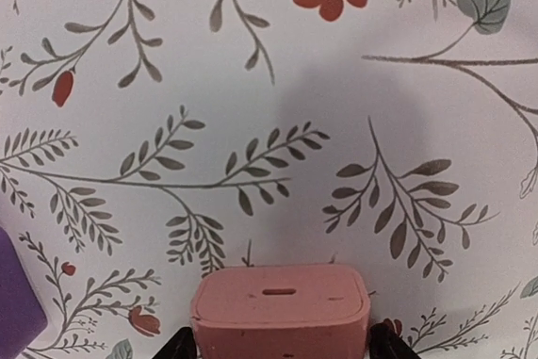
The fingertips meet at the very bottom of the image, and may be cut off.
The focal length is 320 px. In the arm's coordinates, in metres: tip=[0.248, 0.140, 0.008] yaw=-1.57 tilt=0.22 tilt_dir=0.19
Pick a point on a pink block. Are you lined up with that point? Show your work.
Pink block: at (281, 332)
Spot straight below the gripper: (283, 342)
Gap right in the image ~ 0.000 m
Gap up in the image ~ 0.024 m
Image right, in the arm's axes = (cos(yaw), sin(yaw)) = (cos(-1.57), sin(-1.57)) = (0.001, -1.000)
Image up, in the arm's axes = (-sin(yaw), cos(yaw)) = (1.000, 0.001)
Move = gap right * image right + gap up * image up = 0.000 * (0.001, -1.000) + 0.024 * (1.000, 0.001) = (0.024, 0.000) m
Target = tip + move = (0.248, 0.140) + (0.024, 0.000) = (0.272, 0.140) m
Length of the move = sqrt(0.024**2 + 0.000**2) = 0.024 m
Lined up (within 0.02 m)? 0.024 >= 0.02, so no
